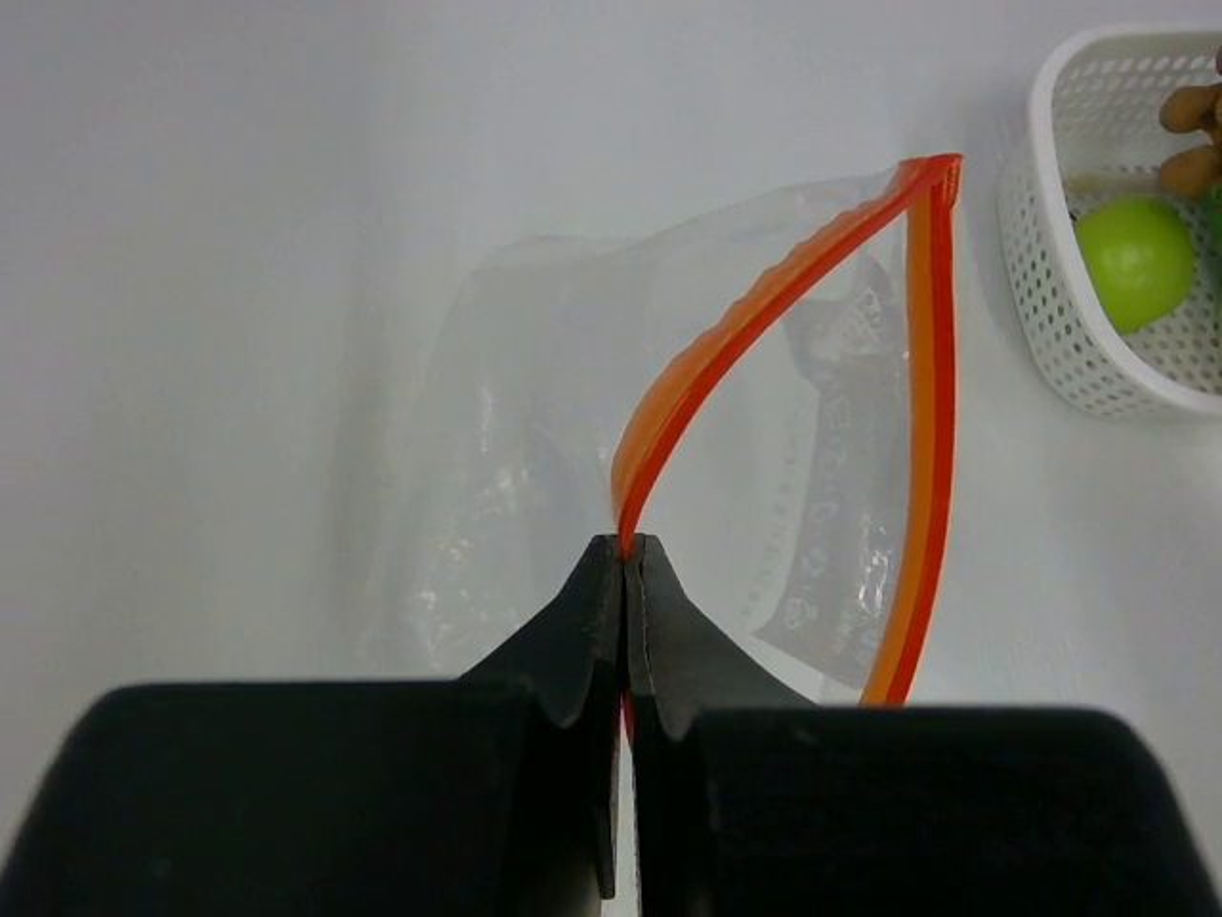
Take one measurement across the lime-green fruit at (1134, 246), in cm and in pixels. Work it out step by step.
True span ≈ 6.6 cm
Endpoints: (1113, 204), (1167, 311)
Span in the image = √((1167 - 1113)² + (311 - 204)²) = 120 px
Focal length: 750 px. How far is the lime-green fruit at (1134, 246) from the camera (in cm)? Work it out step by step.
Depth = focal length · true span / span in the image = 750 · 6.6 / 120 = 41.2 cm
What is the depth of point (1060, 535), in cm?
43.2
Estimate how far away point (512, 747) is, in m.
0.04
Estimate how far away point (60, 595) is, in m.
0.39
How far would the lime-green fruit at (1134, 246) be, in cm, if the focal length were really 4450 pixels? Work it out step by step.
Depth = focal length · true span / span in the image = 4450 · 6.6 / 120 = 244.8 cm
